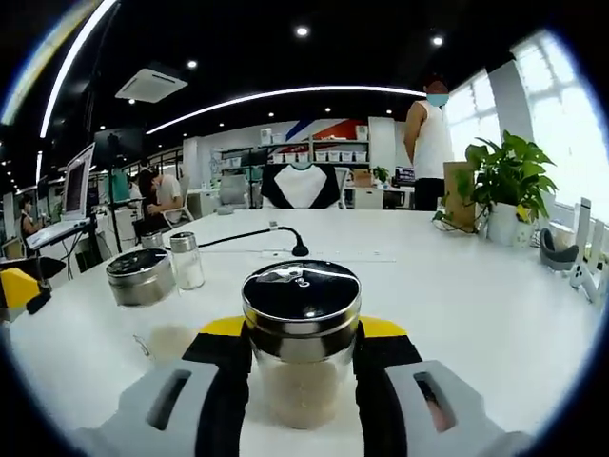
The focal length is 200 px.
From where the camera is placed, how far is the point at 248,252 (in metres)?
0.444

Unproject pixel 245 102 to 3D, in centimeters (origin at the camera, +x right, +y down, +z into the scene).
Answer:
(-139.7, -310.8, 411.8)

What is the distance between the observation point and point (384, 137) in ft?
14.290

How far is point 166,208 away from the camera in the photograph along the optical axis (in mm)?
1703

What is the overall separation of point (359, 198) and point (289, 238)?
88.36 inches

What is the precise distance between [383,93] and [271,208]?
437.0 cm

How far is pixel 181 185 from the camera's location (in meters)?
1.937

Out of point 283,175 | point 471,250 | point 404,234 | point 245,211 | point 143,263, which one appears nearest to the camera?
point 143,263

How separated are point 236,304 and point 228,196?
322.9cm

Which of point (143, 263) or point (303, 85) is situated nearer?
point (143, 263)

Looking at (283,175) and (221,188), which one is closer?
(283,175)

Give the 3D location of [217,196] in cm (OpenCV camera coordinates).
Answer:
(-142.1, -53.0, 312.0)

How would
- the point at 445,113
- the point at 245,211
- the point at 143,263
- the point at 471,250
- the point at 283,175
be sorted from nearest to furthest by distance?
1. the point at 143,263
2. the point at 471,250
3. the point at 245,211
4. the point at 283,175
5. the point at 445,113

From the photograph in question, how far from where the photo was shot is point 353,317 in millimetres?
75

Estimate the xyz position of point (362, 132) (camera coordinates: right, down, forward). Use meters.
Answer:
(1.449, -2.330, 4.364)

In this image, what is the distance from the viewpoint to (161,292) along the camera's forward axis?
10.1cm

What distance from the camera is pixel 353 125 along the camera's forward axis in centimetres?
461.7

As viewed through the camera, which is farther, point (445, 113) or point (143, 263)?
point (445, 113)

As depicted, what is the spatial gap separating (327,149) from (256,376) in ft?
16.628

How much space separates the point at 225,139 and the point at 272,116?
1498mm

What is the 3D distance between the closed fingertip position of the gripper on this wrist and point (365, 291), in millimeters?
176

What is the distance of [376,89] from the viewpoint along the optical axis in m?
2.728

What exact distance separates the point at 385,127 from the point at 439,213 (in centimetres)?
477.0

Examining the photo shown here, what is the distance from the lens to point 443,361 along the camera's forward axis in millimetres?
129

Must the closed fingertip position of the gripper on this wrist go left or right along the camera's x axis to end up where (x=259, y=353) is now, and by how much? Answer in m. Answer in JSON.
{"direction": "left", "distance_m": 0.031}

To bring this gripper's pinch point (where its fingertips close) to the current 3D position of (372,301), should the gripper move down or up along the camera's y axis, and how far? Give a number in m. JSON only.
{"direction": "down", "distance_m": 0.045}

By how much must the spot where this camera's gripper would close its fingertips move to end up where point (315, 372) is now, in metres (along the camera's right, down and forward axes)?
(-0.006, 0.008, -0.056)
